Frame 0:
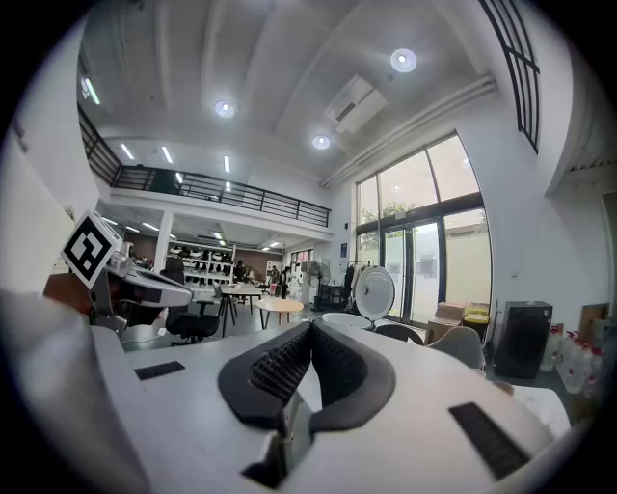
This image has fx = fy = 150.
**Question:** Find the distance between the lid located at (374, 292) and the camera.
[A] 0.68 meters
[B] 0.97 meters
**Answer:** B

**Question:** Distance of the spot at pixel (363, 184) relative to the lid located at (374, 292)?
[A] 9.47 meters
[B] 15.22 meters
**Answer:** A

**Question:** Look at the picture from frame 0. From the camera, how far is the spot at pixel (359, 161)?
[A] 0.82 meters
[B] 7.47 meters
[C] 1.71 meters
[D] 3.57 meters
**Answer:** B

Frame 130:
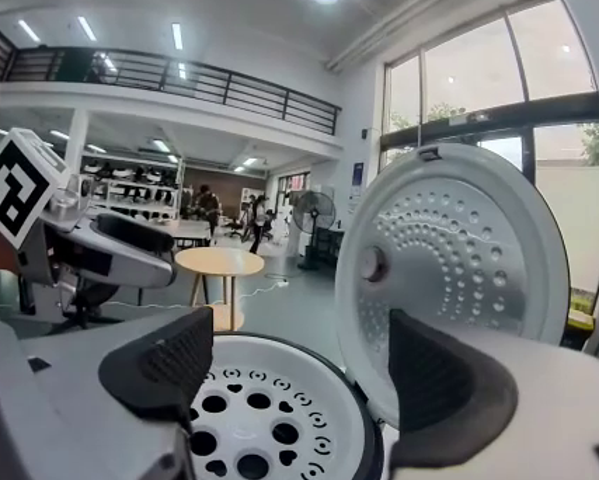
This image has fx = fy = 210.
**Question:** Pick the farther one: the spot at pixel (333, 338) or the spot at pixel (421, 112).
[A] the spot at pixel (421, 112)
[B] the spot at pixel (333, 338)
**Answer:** A

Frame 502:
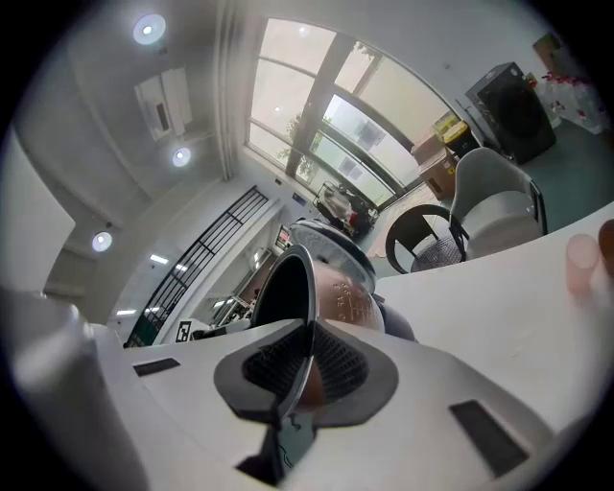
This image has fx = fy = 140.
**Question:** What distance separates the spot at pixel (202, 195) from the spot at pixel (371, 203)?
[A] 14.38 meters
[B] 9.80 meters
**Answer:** B

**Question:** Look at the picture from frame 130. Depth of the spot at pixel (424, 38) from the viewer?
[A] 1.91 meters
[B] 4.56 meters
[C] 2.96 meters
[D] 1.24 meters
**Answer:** B

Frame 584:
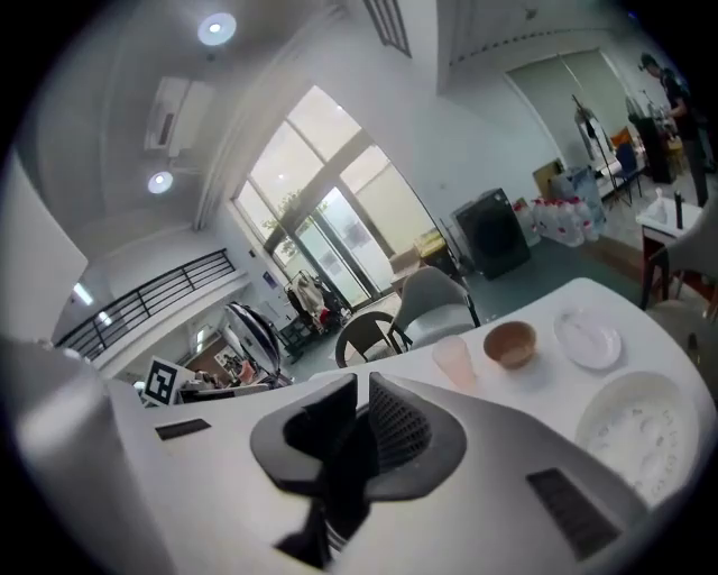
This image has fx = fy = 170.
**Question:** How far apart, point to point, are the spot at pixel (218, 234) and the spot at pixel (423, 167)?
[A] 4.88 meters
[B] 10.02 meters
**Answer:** B

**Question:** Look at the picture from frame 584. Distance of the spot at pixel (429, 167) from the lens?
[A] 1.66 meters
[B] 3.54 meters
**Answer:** B

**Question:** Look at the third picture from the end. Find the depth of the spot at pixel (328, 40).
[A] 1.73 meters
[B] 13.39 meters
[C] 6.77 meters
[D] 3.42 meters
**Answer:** C

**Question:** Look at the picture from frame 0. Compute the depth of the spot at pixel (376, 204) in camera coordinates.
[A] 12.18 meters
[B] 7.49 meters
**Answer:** B

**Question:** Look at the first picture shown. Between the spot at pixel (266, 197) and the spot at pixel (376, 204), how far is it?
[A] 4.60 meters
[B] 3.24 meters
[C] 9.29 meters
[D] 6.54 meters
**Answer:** D

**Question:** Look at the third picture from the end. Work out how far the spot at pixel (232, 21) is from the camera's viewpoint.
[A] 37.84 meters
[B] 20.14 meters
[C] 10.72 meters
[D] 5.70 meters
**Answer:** D

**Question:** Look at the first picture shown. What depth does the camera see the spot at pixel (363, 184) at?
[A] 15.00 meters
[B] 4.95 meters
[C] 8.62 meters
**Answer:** C

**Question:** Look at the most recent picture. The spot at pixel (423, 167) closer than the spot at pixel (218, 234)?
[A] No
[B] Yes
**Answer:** B

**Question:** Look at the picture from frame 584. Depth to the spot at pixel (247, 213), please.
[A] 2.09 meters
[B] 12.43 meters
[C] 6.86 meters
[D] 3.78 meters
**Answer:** C

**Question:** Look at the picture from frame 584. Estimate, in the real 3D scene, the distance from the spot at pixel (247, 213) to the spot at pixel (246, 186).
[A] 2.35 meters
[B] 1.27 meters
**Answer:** B

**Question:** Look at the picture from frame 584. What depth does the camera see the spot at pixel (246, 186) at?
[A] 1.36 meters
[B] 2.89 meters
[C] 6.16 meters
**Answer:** C

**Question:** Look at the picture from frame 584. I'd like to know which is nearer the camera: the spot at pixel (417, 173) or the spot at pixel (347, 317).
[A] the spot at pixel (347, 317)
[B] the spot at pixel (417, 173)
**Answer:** B

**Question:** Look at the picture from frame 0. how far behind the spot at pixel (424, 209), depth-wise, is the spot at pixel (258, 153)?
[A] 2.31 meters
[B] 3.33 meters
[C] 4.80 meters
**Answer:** B

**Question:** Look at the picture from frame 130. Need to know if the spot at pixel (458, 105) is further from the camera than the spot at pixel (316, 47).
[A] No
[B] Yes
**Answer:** A

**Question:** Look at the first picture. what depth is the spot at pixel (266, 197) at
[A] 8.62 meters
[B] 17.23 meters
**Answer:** A

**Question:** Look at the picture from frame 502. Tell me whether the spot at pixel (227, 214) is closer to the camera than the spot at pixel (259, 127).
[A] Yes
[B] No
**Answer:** B

